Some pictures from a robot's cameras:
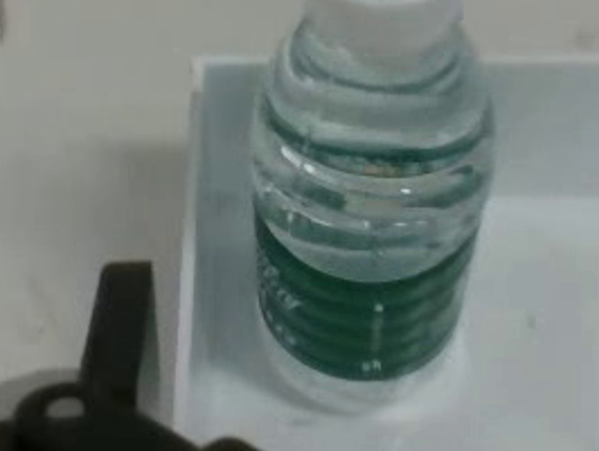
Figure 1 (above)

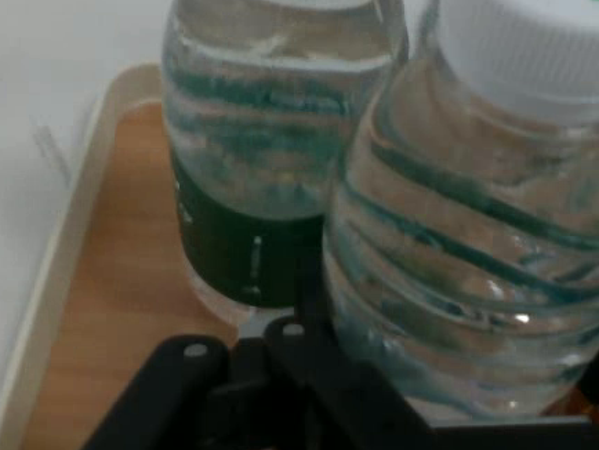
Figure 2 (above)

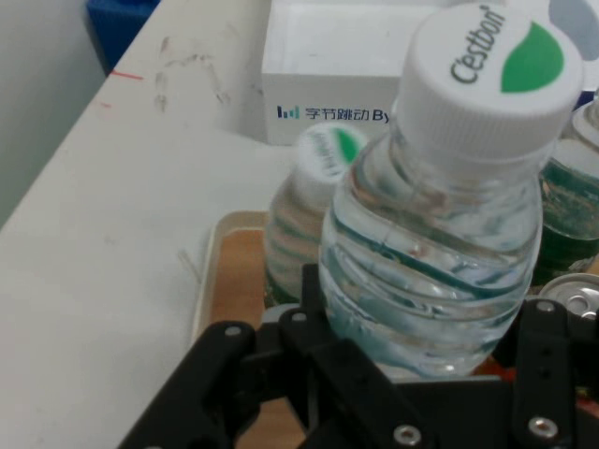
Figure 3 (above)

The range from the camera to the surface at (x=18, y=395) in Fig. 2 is 10.3 inches.
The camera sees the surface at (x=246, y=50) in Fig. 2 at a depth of 6.0 inches.
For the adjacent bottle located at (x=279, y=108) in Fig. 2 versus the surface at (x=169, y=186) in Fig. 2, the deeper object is the surface at (x=169, y=186) in Fig. 2.
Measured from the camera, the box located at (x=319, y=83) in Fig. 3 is 16.9 inches away.
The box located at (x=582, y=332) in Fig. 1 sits 17.1 inches from the camera.
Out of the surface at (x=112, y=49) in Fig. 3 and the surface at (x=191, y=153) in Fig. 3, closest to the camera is the surface at (x=191, y=153) in Fig. 3.
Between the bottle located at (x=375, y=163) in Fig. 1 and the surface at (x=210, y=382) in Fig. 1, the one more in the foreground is the bottle located at (x=375, y=163) in Fig. 1.
